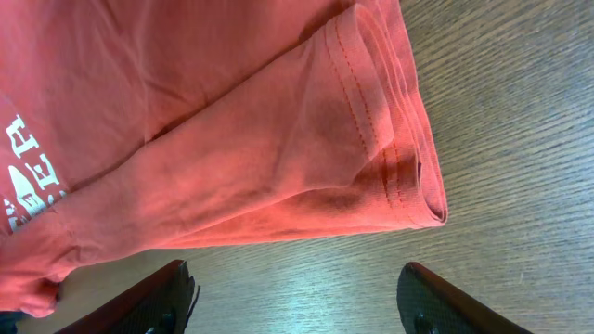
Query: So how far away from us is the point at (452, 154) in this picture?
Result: Approx. 13 cm.
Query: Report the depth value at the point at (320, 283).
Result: Approx. 20 cm.
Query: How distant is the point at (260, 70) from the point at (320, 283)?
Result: Approx. 14 cm.
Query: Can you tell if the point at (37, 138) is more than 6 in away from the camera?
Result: Yes.
